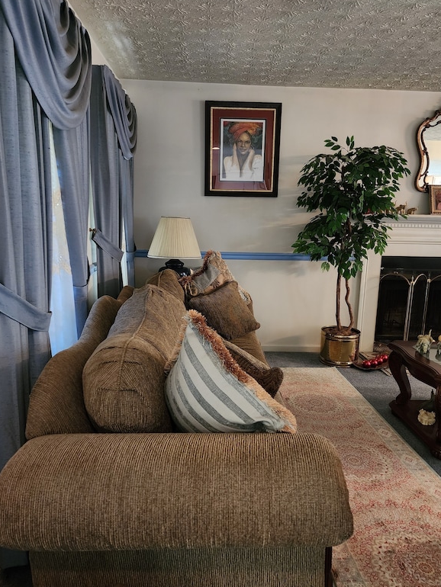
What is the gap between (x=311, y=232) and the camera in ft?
11.4

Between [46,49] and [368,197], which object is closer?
[46,49]

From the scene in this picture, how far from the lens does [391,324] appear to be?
409cm

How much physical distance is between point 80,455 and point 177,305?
1.23 m

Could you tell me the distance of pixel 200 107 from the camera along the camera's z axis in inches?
147

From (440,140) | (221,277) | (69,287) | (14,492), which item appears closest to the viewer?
(14,492)

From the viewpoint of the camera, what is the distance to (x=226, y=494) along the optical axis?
98 centimetres

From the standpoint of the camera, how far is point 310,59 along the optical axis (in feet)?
9.79

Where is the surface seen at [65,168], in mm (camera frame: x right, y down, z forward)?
(-647, -519, 1836)

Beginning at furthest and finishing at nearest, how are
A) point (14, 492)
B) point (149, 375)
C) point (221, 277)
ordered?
point (221, 277) > point (149, 375) > point (14, 492)

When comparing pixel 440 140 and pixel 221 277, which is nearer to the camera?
pixel 221 277

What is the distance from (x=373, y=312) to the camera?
157 inches

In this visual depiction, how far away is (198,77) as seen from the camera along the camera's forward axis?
11.5 ft

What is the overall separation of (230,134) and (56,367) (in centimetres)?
295

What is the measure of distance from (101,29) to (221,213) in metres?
1.69

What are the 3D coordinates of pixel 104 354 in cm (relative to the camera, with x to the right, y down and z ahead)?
(-34, 18, 126)

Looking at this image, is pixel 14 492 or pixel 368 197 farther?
pixel 368 197

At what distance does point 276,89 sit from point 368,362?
2.42 metres

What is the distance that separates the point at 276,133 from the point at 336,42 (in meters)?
1.10

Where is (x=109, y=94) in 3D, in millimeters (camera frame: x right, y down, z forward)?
(-651, -1166, 2592)

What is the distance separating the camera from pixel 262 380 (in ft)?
4.37

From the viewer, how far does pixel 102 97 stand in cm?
251

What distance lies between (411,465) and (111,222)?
2.19 metres
